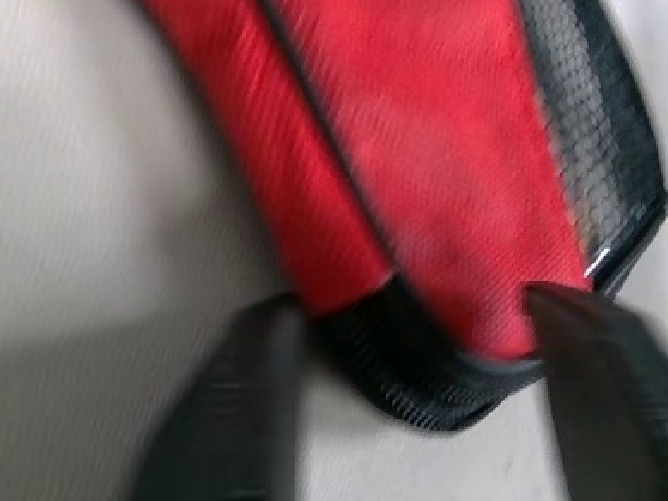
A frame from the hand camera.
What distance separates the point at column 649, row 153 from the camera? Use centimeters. 21.7 centimeters
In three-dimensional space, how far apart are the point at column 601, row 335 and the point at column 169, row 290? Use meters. 0.058 meters
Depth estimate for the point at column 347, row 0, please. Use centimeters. 10.7 centimeters
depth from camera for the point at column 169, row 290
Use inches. 3.8 inches
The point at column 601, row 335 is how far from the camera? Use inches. 3.3 inches
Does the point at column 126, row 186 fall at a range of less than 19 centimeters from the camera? yes
